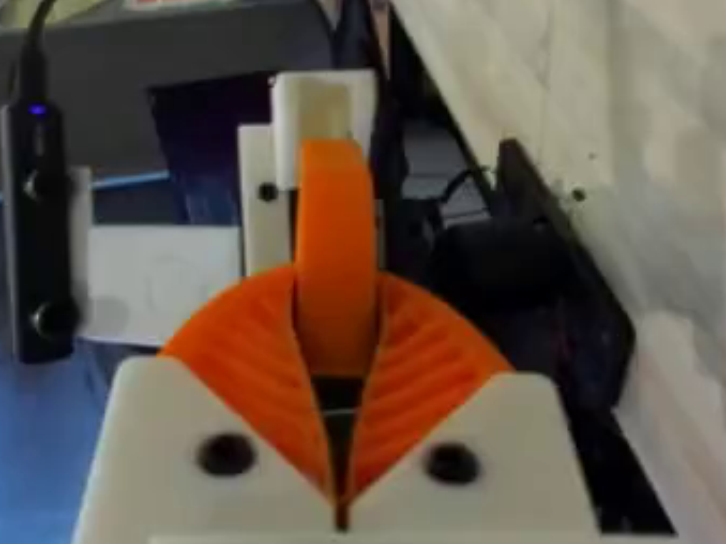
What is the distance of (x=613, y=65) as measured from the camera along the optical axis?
0.398 meters

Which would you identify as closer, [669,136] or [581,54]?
[669,136]

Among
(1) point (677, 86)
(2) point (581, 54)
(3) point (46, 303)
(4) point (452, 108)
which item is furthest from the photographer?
(4) point (452, 108)

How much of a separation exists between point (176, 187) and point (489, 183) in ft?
5.137

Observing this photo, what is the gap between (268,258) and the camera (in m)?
0.320

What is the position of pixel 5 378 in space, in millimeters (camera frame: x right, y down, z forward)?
(-1338, 397, 2875)

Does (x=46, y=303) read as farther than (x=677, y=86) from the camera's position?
Yes

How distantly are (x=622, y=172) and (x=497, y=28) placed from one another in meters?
0.201

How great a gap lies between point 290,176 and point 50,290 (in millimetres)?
152

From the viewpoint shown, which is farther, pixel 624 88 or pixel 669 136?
pixel 624 88

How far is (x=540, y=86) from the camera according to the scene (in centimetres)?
50.1

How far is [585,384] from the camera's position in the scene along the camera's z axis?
0.473 m

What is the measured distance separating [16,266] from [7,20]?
121.54 inches

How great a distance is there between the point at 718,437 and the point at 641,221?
10.7 cm

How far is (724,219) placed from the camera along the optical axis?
325mm

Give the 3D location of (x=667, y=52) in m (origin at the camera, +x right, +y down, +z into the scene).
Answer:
(0.133, -0.097, 0.349)

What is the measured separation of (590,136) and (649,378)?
13.4cm

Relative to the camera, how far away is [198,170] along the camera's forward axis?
205.3 cm

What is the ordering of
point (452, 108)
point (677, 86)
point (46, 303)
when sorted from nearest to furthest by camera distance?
point (677, 86), point (46, 303), point (452, 108)

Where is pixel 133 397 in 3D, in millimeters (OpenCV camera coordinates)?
(-44, 24, 150)

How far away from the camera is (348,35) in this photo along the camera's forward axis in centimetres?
100.4

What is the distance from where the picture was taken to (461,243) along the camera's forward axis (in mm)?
489

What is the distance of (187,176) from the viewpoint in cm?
205.6
